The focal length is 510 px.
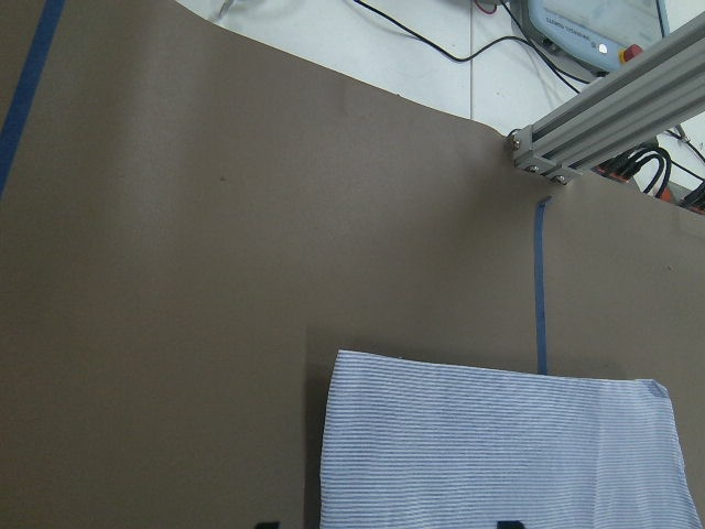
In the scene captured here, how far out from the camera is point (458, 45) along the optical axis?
629mm

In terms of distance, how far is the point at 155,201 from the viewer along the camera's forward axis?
12.37 inches

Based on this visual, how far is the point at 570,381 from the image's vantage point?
42.1 cm

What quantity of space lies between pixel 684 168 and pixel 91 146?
0.811 m

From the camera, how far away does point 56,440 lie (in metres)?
0.260

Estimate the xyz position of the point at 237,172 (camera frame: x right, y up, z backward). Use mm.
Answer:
(-77, 64, -343)

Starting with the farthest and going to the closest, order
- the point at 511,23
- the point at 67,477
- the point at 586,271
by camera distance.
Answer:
the point at 511,23, the point at 586,271, the point at 67,477

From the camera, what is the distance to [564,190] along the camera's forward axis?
0.488 m

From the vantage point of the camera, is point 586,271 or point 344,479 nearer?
point 344,479

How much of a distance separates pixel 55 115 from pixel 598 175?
476mm

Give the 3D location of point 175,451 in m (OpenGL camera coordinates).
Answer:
(-0.098, -0.101, -0.283)

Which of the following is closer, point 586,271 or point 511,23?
point 586,271

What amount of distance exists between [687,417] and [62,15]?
60.7cm

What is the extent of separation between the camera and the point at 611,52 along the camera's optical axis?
717 millimetres

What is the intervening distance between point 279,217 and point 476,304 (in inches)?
6.71

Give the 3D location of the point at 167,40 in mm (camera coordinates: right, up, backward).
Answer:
(-125, 153, -345)

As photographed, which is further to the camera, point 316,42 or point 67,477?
point 316,42

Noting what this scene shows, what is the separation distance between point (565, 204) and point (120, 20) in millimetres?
397

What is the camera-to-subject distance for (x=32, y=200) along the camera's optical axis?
0.930 ft

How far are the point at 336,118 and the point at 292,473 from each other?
25.3 cm

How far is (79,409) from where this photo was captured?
268mm

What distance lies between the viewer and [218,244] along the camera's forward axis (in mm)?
325

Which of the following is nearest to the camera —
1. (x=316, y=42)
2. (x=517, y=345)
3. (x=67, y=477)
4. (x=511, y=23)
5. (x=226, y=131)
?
(x=67, y=477)
